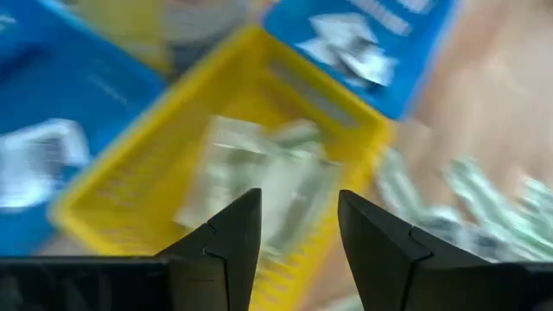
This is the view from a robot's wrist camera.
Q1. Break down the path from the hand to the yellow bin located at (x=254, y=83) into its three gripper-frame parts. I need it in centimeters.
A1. 2.9 centimetres to the left, 3.6 centimetres up and 12.1 centimetres forward

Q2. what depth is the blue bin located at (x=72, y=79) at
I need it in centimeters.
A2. 19.1 centimetres

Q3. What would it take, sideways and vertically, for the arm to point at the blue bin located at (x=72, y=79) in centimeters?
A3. 15.3 centimetres to the left and 4.1 centimetres up

